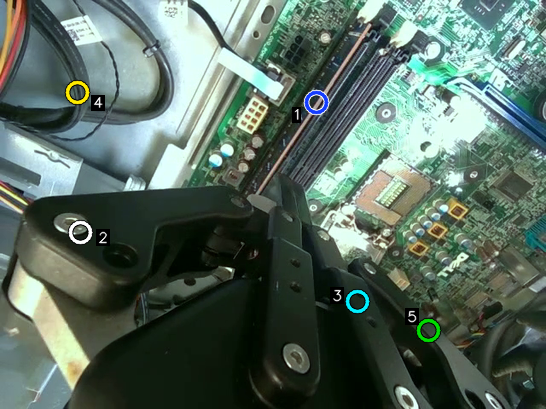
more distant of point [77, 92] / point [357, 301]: point [77, 92]
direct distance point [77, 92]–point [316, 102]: 12.3 cm
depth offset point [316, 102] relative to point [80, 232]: 9.4 cm
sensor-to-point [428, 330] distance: 9.5 cm
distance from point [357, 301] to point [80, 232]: 6.7 cm
